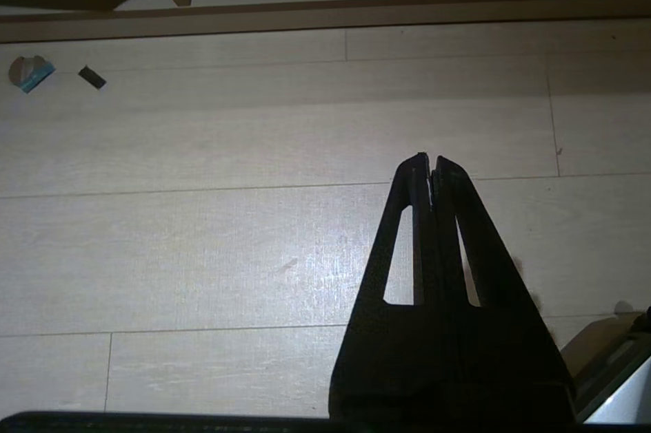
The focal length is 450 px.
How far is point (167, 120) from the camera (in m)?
0.676
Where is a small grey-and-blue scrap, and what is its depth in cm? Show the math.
Location: (34, 76)
Edges: (12, 84), (43, 57)
Apparent size = √((43 - 12)² + (84 - 57)²) = 41 px
Physical size ≈ 6.2 cm
Depth = focal length · physical size / apparent size = 450 · 6.2 / 41 = 68.0 cm
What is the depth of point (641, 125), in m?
0.665
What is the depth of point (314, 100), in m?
0.679
